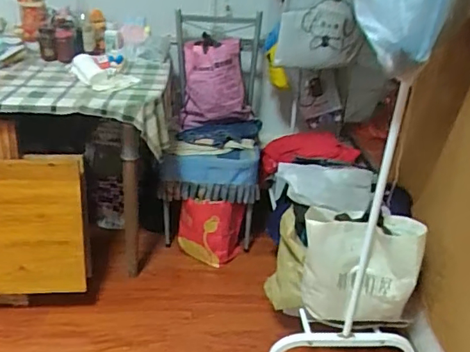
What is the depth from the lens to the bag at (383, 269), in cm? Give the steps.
Opposite edges: (303, 264), (421, 264)
True size across the line of sight ≈ 30.7 cm
Size in the image = 421 − 303 = 118 px
Focal length ≈ 500 px
Distance from the camera = focal length × true size / size in the image = 500 × 30.7 / 118 = 130.1 cm
